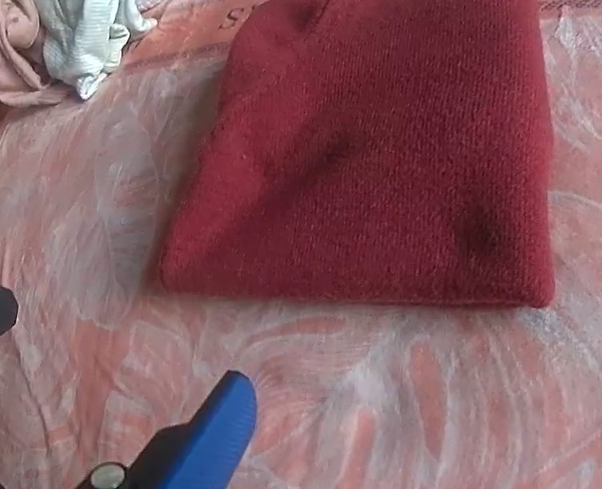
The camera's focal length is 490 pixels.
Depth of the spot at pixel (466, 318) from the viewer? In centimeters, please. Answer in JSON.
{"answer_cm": 25.3}

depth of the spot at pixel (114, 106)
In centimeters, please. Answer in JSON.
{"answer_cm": 57.6}

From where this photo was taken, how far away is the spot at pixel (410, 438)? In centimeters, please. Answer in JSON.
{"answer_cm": 23.9}

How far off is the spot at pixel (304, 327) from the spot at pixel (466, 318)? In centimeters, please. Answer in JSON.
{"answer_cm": 9.9}

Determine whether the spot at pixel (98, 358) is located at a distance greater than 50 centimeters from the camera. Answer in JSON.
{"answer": false}

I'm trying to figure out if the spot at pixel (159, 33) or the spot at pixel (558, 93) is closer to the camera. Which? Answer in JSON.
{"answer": "spot at pixel (558, 93)"}

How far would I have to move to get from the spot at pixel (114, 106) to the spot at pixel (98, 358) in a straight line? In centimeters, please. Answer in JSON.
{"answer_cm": 33.1}

